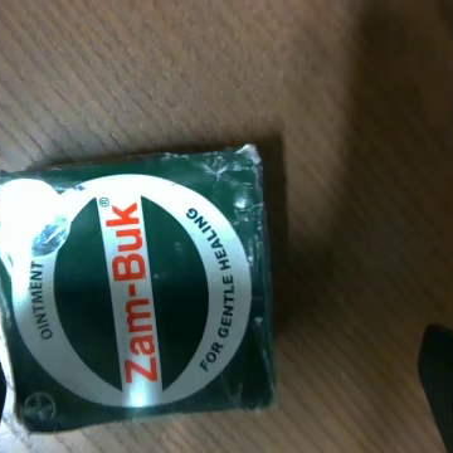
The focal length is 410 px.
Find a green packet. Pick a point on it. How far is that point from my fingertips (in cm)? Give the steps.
Where the fingertips would meet: pixel (198, 374), depth ≈ 9.5 cm
Green packet: pixel (128, 238), depth ≈ 9.0 cm
Forward = object depth - fingertip depth = 9.0 - 9.5 = -0.5 cm
Right of the fingertips ≈ -1.5 cm
Down from the fingertips ≈ -3.2 cm
Distance = √(forward² + right² + down²) = √((-0.5)² + (-1.5)² + (-3.2)²) = 3.6 cm
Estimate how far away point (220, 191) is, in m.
0.090
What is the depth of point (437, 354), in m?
0.087
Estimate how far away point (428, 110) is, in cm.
11.5
